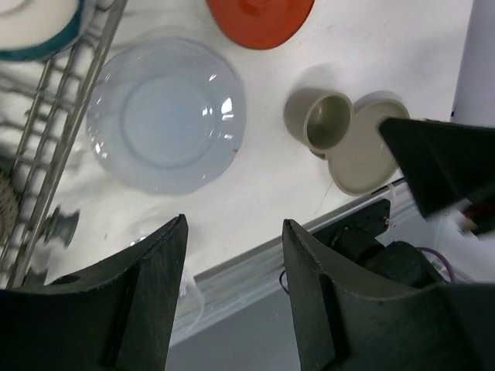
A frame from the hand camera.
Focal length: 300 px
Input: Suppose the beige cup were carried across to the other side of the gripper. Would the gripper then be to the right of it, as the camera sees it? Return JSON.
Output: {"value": "yes"}
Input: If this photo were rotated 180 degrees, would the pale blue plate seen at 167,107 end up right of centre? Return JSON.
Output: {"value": "yes"}
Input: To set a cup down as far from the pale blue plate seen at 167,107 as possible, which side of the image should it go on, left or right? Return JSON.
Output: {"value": "right"}
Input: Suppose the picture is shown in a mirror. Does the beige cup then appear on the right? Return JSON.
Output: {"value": "no"}
